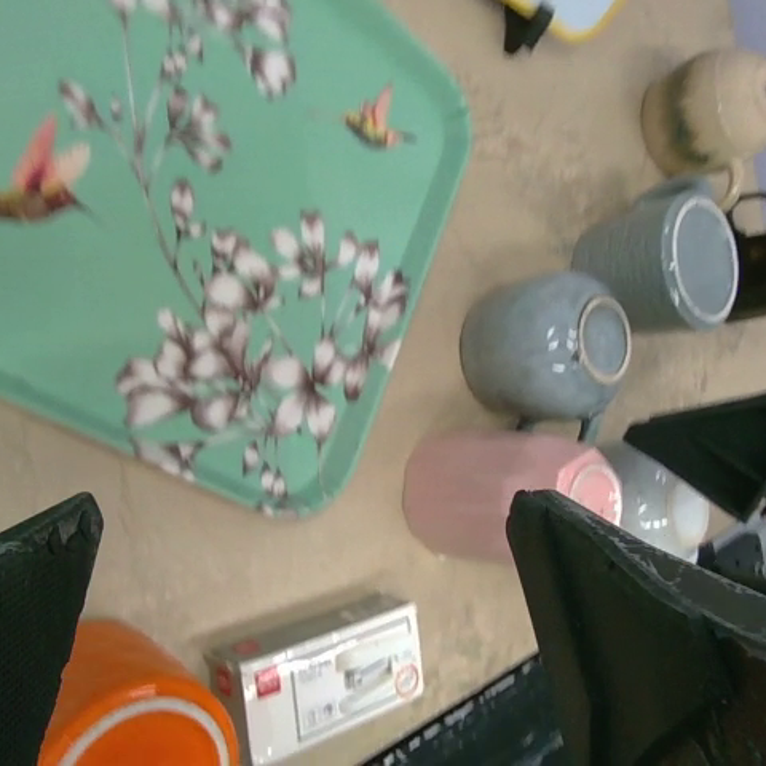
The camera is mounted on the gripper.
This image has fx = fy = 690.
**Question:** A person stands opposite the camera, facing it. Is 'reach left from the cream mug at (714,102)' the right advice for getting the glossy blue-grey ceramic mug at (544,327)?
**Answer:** No.

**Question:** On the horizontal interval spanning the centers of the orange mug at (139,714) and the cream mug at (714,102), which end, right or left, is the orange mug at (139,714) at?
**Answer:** Left.

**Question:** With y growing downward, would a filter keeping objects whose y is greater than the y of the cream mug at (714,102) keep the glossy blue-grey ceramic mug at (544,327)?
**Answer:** Yes.

